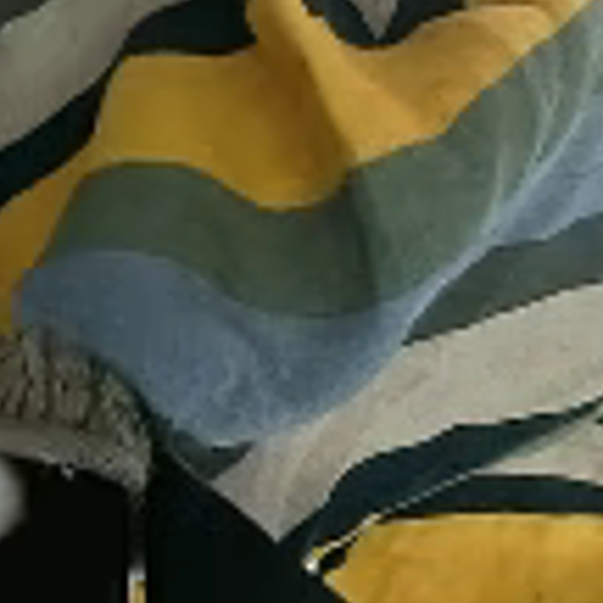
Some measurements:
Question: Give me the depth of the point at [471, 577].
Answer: Looks like 380 millimetres.

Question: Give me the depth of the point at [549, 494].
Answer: Looks like 369 millimetres.

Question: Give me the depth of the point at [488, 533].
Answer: Looks like 375 millimetres.

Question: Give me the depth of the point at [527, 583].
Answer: Looks like 380 millimetres.

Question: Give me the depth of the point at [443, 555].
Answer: Looks like 378 millimetres.

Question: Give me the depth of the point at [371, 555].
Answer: Looks like 379 millimetres.

